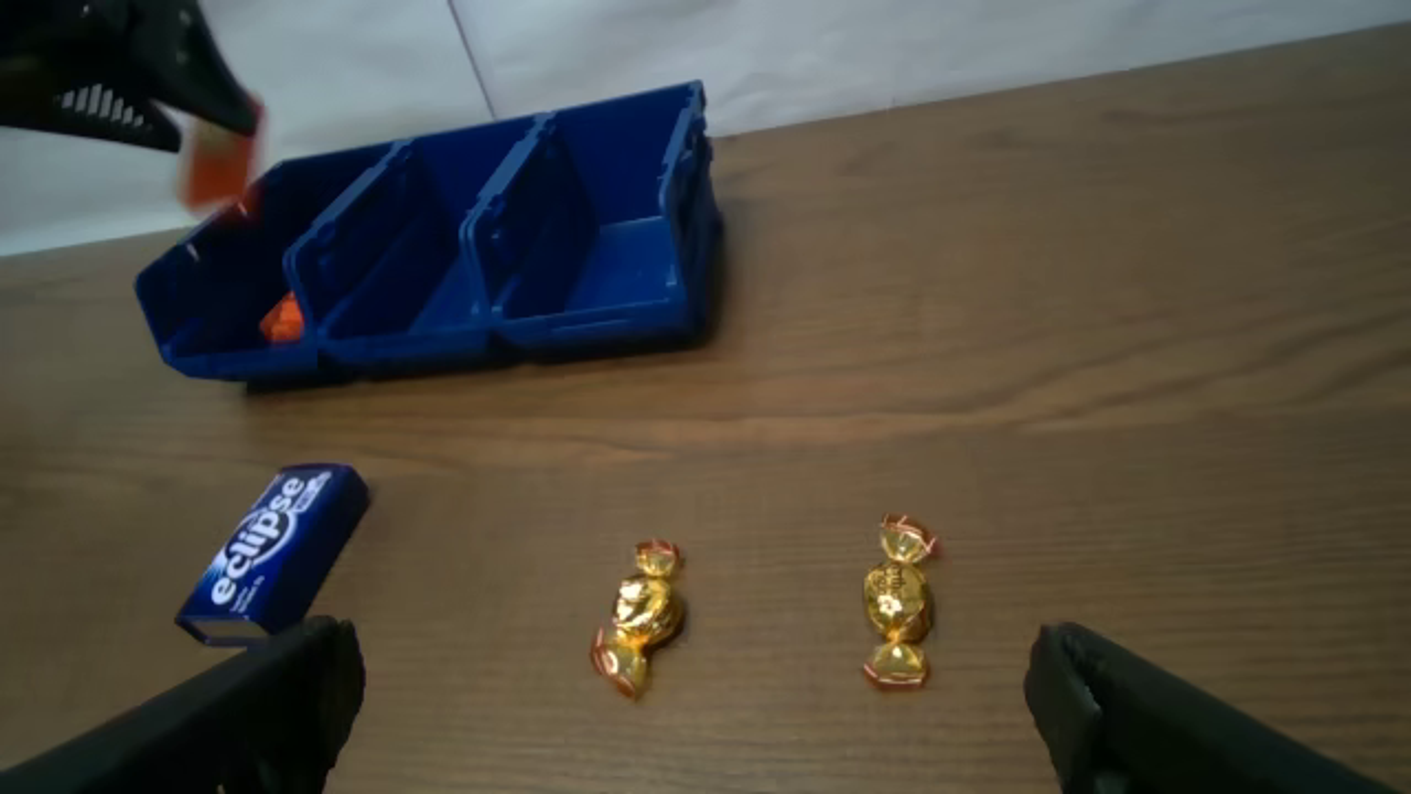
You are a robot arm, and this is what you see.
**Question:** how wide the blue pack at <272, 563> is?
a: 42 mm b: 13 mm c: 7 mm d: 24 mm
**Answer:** a

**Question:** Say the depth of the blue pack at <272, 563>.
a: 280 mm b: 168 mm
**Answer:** a

